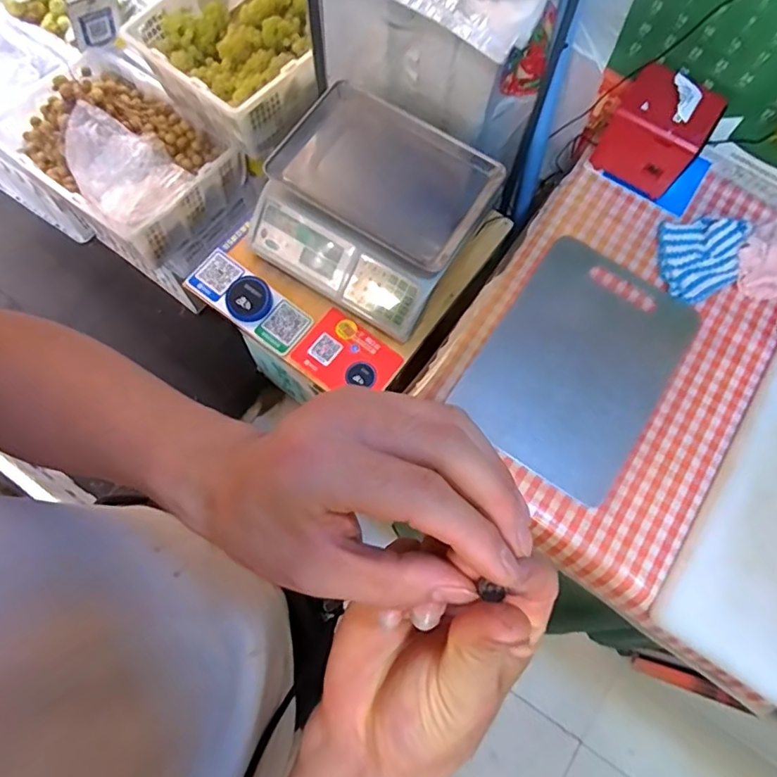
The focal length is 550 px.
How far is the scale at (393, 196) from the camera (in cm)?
95.5
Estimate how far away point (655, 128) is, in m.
0.760
